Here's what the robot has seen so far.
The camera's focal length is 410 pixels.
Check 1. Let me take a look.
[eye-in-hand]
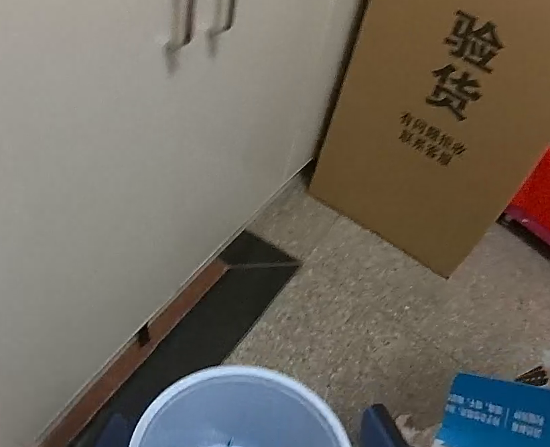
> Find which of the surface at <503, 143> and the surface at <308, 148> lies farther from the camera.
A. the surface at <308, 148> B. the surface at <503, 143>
A.
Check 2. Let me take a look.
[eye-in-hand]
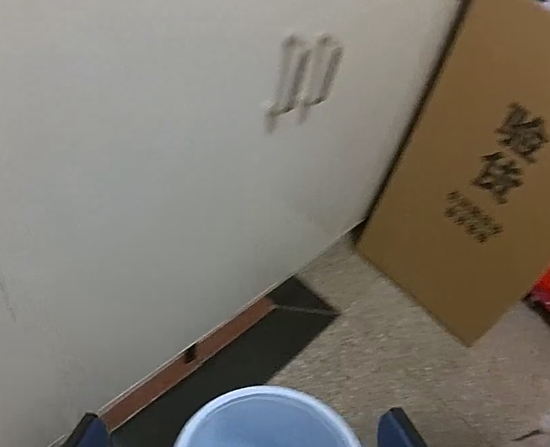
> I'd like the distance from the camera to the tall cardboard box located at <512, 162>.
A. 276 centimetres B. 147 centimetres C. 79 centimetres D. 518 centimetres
C.
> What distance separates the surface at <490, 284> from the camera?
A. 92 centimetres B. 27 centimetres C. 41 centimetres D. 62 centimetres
A.
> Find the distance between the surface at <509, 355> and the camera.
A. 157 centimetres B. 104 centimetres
B.
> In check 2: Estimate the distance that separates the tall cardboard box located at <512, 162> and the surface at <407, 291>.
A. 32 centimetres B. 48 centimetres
B.
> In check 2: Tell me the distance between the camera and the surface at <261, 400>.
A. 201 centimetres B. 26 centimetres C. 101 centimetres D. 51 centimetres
D.
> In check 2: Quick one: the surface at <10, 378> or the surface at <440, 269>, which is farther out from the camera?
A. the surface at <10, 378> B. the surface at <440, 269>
B.
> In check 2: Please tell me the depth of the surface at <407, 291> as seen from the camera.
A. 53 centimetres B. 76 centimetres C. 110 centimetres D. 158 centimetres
C.
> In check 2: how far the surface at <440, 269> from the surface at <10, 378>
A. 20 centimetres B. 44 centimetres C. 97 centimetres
C.
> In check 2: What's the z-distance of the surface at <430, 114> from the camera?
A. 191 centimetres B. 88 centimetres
B.
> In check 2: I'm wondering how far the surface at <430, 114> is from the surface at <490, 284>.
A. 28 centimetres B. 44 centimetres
B.
